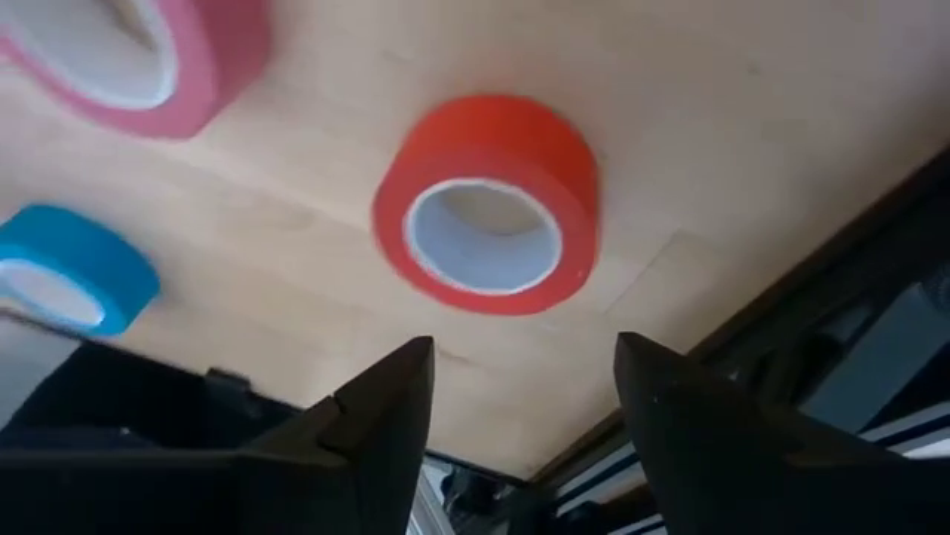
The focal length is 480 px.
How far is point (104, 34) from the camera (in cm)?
12.3
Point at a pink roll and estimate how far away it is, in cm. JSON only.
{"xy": [146, 61], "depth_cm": 12.1}
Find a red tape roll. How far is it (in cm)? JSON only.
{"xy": [493, 141], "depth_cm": 10.9}
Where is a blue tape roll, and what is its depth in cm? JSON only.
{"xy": [67, 259], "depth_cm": 19.3}
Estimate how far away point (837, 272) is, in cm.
12.4
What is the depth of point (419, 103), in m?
0.129
